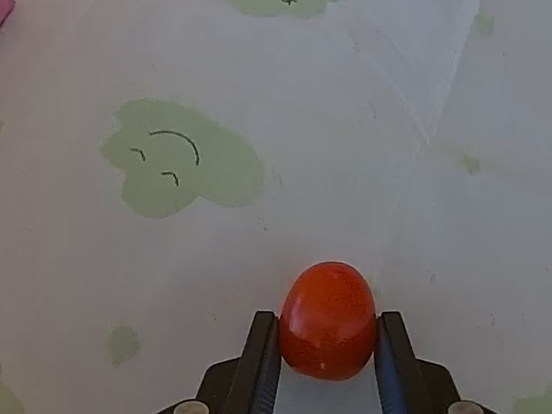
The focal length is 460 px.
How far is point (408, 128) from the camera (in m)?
0.17
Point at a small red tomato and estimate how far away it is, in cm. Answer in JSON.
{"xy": [329, 320], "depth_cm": 11.0}
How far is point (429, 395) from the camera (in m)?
0.08
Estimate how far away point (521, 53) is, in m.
0.18
